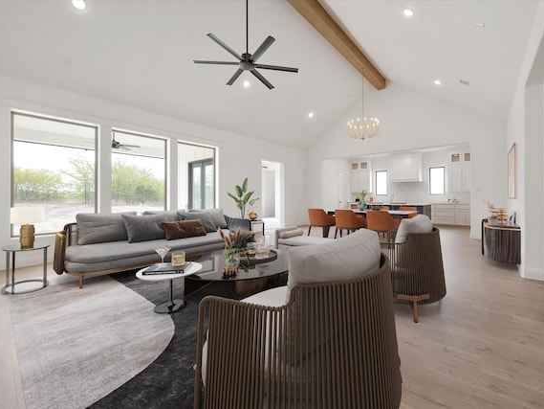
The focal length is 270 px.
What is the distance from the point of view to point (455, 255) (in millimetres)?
4720

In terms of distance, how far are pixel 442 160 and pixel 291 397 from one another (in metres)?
10.5

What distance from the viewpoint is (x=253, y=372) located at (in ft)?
3.36

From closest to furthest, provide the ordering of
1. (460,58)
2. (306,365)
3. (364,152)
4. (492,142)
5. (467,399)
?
(306,365) → (467,399) → (460,58) → (492,142) → (364,152)

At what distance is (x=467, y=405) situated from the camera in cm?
135

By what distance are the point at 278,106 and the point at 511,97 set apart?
473cm

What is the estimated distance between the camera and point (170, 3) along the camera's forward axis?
3.83 m

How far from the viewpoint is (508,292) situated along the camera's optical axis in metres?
2.86

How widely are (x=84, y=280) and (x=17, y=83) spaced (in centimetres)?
313

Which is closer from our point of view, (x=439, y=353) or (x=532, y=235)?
(x=439, y=353)

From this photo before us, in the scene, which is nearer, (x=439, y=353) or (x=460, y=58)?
(x=439, y=353)

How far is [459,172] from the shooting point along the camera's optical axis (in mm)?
8784

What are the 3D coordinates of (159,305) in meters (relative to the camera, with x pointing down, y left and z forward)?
(1.00, 1.11, 2.78)

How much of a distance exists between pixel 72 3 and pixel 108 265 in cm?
326

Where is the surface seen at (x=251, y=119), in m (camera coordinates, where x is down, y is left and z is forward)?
(-2.20, 0.50, 7.13)

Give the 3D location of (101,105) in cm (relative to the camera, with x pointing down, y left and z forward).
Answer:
(-177, 305, 511)

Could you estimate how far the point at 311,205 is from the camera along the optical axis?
9.83m

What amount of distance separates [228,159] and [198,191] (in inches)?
45.5

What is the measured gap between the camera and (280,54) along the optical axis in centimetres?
540

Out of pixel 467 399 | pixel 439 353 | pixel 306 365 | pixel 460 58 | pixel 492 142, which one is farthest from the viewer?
pixel 492 142

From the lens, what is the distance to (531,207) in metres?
3.18

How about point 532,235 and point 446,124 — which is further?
point 446,124

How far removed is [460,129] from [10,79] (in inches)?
349
